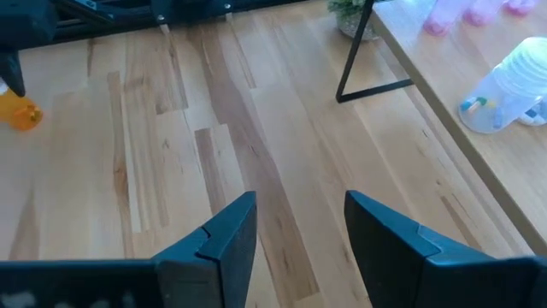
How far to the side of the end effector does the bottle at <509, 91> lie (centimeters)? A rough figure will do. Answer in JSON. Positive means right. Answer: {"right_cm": 13}
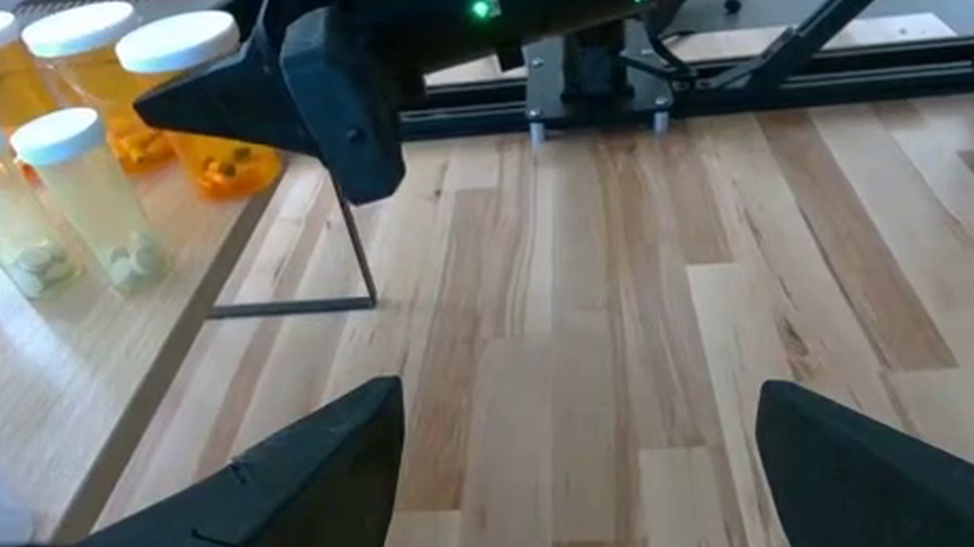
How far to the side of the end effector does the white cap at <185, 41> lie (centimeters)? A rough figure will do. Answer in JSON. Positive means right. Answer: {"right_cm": -14}
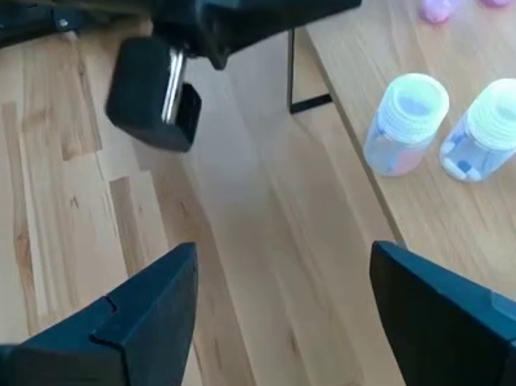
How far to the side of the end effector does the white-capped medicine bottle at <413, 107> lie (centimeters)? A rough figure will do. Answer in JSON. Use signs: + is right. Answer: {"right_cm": 8}
